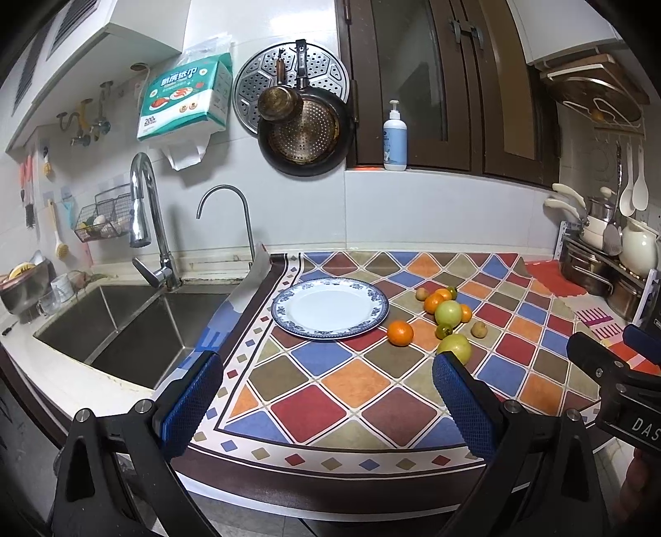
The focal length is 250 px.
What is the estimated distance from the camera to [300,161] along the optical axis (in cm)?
53.9

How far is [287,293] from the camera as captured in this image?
1.725ft

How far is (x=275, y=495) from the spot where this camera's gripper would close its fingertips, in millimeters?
182

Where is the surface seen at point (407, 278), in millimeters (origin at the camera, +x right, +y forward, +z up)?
(191, 591, 6)

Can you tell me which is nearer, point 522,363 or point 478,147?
point 522,363

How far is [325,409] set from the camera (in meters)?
0.278

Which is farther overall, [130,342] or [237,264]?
[237,264]

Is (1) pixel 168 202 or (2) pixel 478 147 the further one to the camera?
(1) pixel 168 202

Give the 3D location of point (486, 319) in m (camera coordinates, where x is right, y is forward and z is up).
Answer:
(0.306, 0.416, -0.073)

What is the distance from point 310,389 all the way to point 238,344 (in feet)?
0.509

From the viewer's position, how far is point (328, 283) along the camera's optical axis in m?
0.565

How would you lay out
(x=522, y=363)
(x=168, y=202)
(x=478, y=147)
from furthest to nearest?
(x=168, y=202), (x=478, y=147), (x=522, y=363)

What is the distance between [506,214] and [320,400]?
0.694 m

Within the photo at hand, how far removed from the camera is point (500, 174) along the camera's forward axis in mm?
593

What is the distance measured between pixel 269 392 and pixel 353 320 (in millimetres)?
196

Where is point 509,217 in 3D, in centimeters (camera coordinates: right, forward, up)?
(53.1, 58.9, 18.5)

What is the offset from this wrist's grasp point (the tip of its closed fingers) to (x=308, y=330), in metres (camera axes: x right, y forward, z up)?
(-0.031, 0.279, -0.045)

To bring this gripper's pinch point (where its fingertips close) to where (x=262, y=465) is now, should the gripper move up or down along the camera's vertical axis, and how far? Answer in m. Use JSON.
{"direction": "down", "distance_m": 0.156}

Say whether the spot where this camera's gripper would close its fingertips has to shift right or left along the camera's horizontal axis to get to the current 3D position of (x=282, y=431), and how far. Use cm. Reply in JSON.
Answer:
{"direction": "left", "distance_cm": 5.1}

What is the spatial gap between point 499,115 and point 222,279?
0.959 m

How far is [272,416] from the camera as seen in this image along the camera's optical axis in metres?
0.268

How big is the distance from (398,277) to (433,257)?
12.0 cm

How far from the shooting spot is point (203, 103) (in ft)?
1.343

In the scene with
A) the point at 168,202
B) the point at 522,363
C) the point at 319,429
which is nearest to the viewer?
the point at 319,429

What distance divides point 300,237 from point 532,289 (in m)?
0.638

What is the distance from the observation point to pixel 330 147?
0.518m

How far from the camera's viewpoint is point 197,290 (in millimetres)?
625
